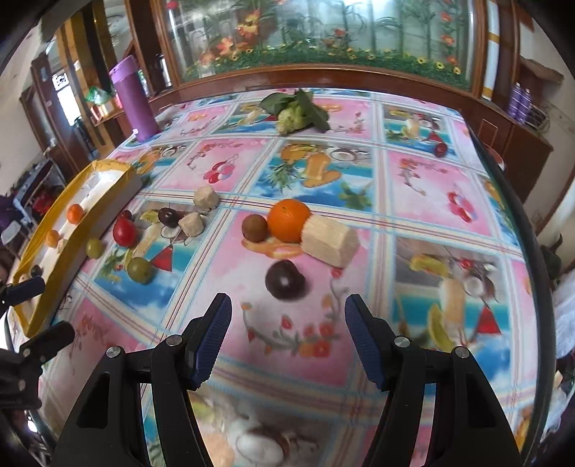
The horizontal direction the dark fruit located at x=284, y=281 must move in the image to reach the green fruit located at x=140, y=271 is left.
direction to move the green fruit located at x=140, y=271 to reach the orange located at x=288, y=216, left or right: right
